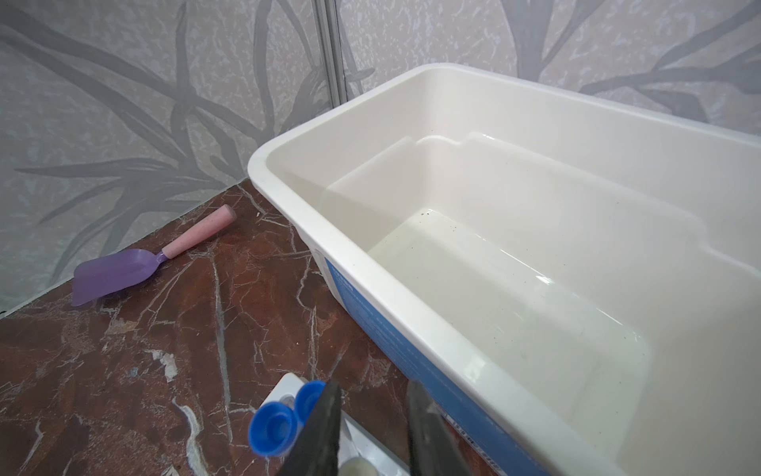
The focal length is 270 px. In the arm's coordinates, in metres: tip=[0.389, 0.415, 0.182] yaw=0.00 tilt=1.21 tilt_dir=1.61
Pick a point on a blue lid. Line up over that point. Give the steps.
Blue lid: at (273, 427)
Spot straight below the gripper: (385, 447)
Offset right in the picture ~ -0.039 m
Offset up in the picture ~ -0.006 m (measured parallel to the ground, though from here the point appears above the landing spot)
Picture right, in the arm's axes = (cos(yaw), sin(yaw)) = (cos(0.00), sin(0.00)) = (1.000, 0.000)
Picture up, in the arm's axes = (-sin(yaw), cos(yaw)) = (0.000, 1.000)
Move = offset right * picture right + offset up * picture up = -0.039 * (1.000, 0.000) + (-0.006) * (0.000, 1.000) = (-0.039, -0.006) m
Goal = tip + move = (0.389, 0.415) + (-0.039, -0.006) = (0.350, 0.409) m
Length of the move = sqrt((-0.039)**2 + (-0.006)**2) = 0.039 m
Lined up before moving (within 0.02 m)? 0.039 >= 0.02, so no
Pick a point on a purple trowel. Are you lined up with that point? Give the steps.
Purple trowel: at (104, 275)
Spot straight below the gripper: (385, 447)
Offset right in the picture ~ -0.351 m
Offset up in the picture ~ 0.176 m
Picture right, in the arm's axes = (cos(yaw), sin(yaw)) = (cos(0.00), sin(0.00)) = (1.000, 0.000)
Picture up, in the arm's axes = (-sin(yaw), cos(yaw)) = (0.000, 1.000)
Move = offset right * picture right + offset up * picture up = -0.351 * (1.000, 0.000) + 0.176 * (0.000, 1.000) = (-0.351, 0.176) m
Goal = tip + move = (0.389, 0.415) + (-0.351, 0.176) = (0.038, 0.591) m
Length of the move = sqrt((-0.351)**2 + 0.176**2) = 0.393 m
Lined up (within 0.02 m)? 0.393 >= 0.02, so no
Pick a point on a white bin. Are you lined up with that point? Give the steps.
White bin: at (529, 229)
Spot straight below the gripper: (385, 447)
Offset right in the picture ~ 0.167 m
Offset up in the picture ~ 0.177 m
Picture right, in the arm's axes = (cos(yaw), sin(yaw)) = (cos(0.00), sin(0.00)) = (1.000, 0.000)
Picture up, in the arm's axes = (-sin(yaw), cos(yaw)) = (0.000, 1.000)
Move = offset right * picture right + offset up * picture up = 0.167 * (1.000, 0.000) + 0.177 * (0.000, 1.000) = (0.167, 0.177) m
Goal = tip + move = (0.389, 0.415) + (0.167, 0.177) = (0.556, 0.592) m
Length of the move = sqrt(0.167**2 + 0.177**2) = 0.243 m
Lined up (within 0.02 m)? 0.243 >= 0.02, so no
